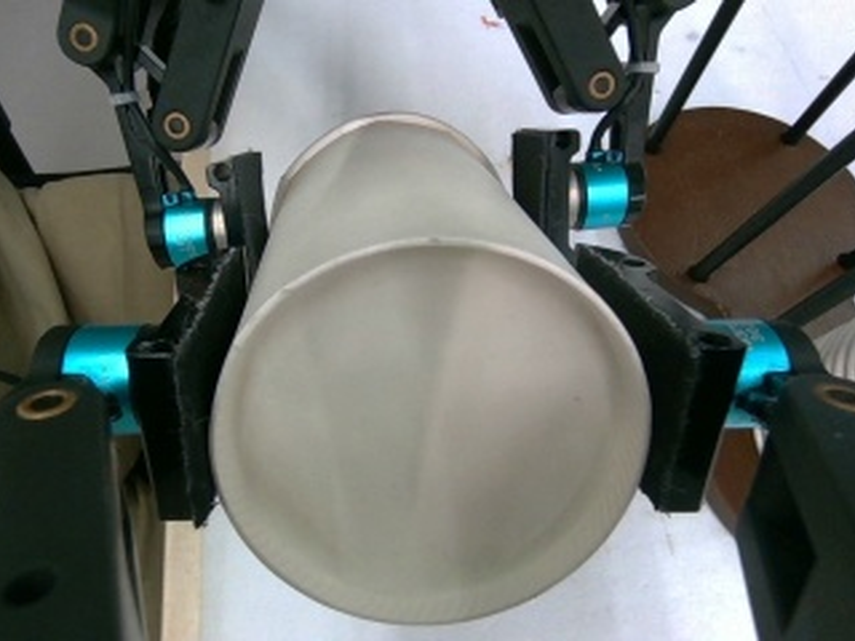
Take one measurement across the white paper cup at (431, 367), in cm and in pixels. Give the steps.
Actual span ≈ 5.3 cm
Edges: (238, 527), (563, 259)
Apparent span = √((563 − 238)² + (527 − 259)²) = 421 px
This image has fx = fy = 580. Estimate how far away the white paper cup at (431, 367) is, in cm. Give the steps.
Depth = focal length × actual span ÷ apparent span = 580 × 5.3 ÷ 421 = 7.3 cm
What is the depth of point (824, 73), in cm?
29.8
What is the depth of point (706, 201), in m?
0.250
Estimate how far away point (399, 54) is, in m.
0.300
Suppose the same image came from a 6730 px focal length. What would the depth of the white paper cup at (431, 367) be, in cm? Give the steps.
Depth = focal length × actual span ÷ apparent span = 6730 × 5.3 ÷ 421 = 84.7 cm
